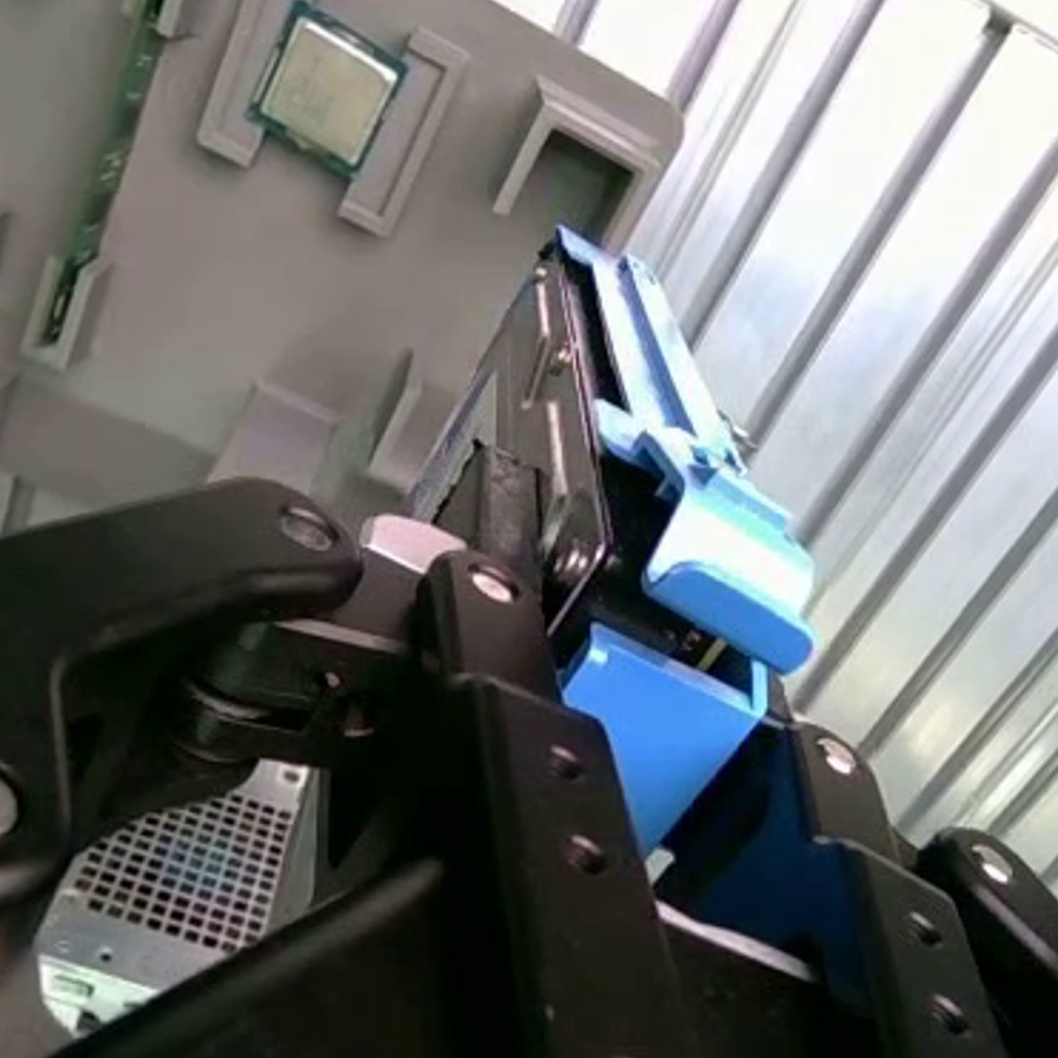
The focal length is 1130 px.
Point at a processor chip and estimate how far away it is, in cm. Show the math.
Location: (329, 81)
Edges: (272, 57), (381, 121)
Apparent size = √((381 - 272)² + (121 - 57)²) = 126 px
Real size ≈ 3.6 cm
Depth = focal length × real size / apparent size = 1130 × 3.6 / 126 = 32.3 cm
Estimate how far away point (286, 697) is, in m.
0.104
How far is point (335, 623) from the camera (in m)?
0.106
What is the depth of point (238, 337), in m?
0.389
